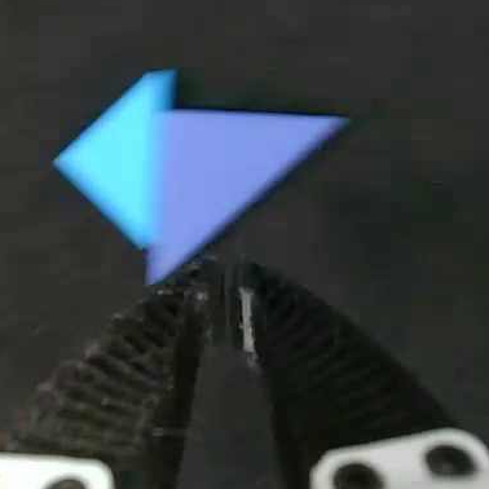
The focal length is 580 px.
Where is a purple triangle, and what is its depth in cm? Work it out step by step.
Pixel: (221, 157)
Opposite edges: (171, 112), (249, 204)
Apparent size = √((249 - 171)² + (204 - 112)²) = 121 px
Actual size ≈ 3.2 cm
Distance = focal length · actual size / apparent size = 580 · 3.2 / 121 = 15.3 cm
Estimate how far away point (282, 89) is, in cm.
16.3
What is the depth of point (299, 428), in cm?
8.2
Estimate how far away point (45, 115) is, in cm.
15.8
